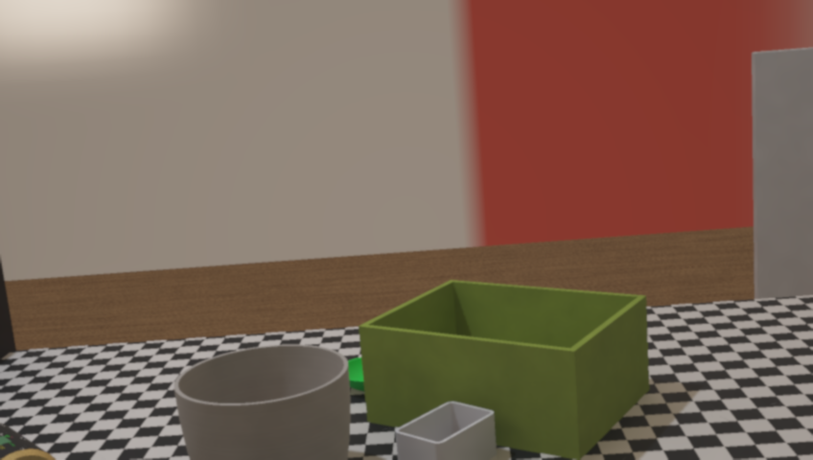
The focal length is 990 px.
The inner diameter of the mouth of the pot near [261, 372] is 15cm.
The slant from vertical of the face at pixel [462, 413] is 0 deg.
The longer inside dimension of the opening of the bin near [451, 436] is 8cm.
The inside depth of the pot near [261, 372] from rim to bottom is 11cm.
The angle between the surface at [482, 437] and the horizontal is 90 deg.
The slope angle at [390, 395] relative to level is 90 deg.
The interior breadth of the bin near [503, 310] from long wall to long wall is 17cm.
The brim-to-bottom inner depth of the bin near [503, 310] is 10cm.
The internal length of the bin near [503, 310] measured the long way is 22cm.
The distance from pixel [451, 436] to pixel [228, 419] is 20cm.
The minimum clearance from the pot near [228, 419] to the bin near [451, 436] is 4cm.
